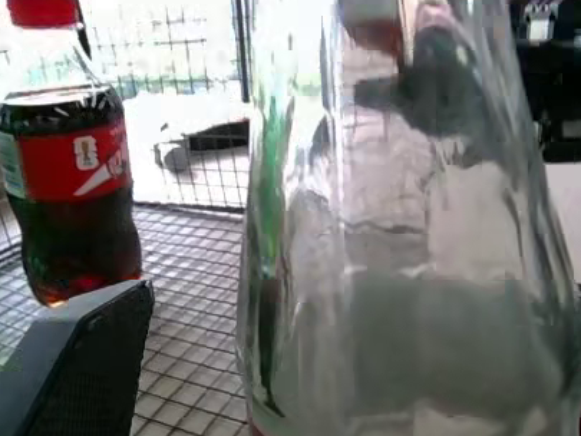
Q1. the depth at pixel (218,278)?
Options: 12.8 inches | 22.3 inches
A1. 12.8 inches

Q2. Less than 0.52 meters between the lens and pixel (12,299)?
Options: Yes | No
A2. Yes

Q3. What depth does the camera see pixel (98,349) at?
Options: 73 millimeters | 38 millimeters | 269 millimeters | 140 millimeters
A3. 73 millimeters

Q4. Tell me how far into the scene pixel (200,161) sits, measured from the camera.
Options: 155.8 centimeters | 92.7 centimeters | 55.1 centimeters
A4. 55.1 centimeters

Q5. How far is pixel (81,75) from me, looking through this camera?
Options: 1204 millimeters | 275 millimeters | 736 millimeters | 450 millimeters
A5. 275 millimeters

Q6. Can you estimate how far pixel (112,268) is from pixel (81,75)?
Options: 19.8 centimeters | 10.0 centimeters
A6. 10.0 centimeters

